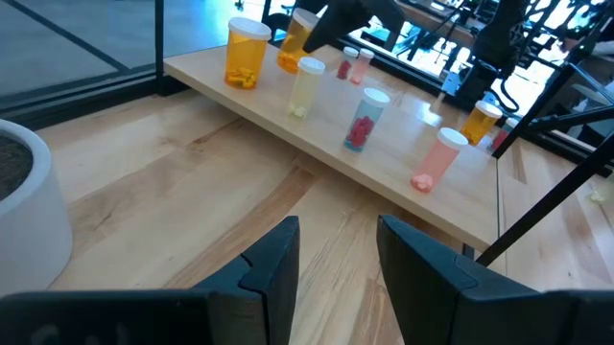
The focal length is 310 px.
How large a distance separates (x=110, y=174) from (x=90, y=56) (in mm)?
2315

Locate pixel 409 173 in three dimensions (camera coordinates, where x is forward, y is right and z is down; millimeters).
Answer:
(320, 102, -2)

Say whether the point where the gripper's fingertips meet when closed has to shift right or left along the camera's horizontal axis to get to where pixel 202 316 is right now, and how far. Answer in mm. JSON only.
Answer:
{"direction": "left", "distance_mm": 22}

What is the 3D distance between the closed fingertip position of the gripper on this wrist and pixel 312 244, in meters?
0.17

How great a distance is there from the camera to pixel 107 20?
249.8 cm

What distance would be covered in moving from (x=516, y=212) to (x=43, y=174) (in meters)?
0.50

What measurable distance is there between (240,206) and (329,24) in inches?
8.69

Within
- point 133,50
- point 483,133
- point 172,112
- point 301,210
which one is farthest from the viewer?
point 133,50

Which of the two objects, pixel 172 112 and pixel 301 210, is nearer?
pixel 301 210

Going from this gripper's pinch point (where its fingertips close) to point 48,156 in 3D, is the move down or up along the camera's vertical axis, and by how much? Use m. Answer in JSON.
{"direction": "up", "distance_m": 0.029}

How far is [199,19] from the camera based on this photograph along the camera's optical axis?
3.05 metres

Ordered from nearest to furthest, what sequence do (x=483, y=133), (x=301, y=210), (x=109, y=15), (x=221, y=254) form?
1. (x=221, y=254)
2. (x=301, y=210)
3. (x=483, y=133)
4. (x=109, y=15)

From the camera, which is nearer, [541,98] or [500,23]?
[541,98]

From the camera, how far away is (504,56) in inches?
23.44

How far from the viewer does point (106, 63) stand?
2011 millimetres

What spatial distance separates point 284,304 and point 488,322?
4.5 centimetres

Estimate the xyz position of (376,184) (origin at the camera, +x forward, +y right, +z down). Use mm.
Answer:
(295, 63, 9)

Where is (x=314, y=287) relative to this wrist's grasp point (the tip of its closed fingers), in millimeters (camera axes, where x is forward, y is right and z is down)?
(130, -7, 68)

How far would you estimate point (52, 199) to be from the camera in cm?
16.9

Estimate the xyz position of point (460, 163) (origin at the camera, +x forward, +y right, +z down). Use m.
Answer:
(0.370, 0.180, -0.015)

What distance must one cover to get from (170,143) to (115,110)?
7.5 cm

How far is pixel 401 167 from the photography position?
32.5 cm

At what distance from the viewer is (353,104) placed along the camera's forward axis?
40.9 cm

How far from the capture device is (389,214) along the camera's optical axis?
0.33 m

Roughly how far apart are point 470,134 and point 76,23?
291.7 cm

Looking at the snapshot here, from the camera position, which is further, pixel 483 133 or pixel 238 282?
pixel 483 133

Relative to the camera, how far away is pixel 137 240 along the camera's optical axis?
226 mm
